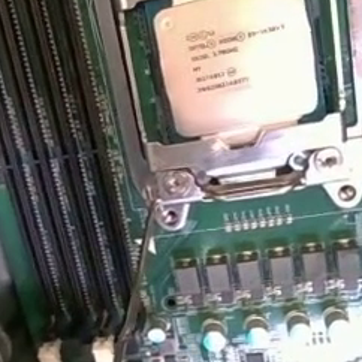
camera depth of the cpu located at (235,56) (cm) = 17.8
the surface at (27,14) distance from viewpoint (cm) = 18.4
closer one (the surface at (225,78), the surface at (156,282)) = surface at (225,78)
estimated depth of the surface at (238,205) (cm) = 19.8
